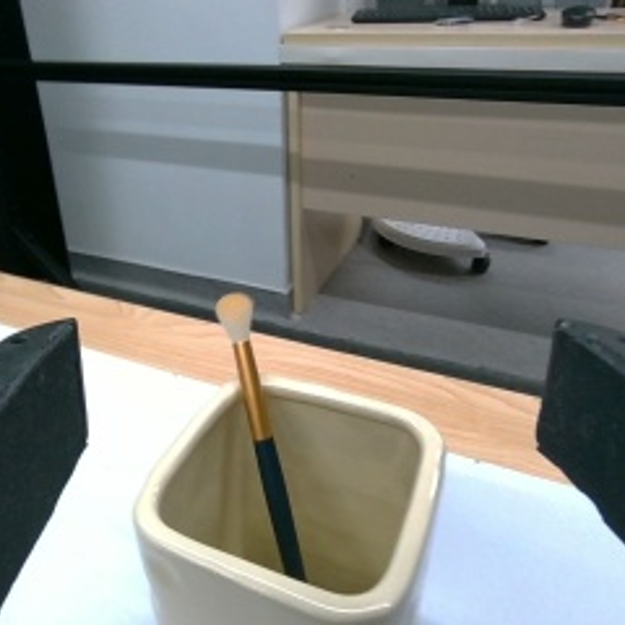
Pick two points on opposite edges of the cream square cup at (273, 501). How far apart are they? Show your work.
True size ≈ 8.4 cm
Edge pixels: (139, 501), (436, 501)
Size in the image = 436 − 139 = 297 px
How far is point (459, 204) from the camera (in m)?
1.29
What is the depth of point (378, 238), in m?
2.07
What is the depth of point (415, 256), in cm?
193.4
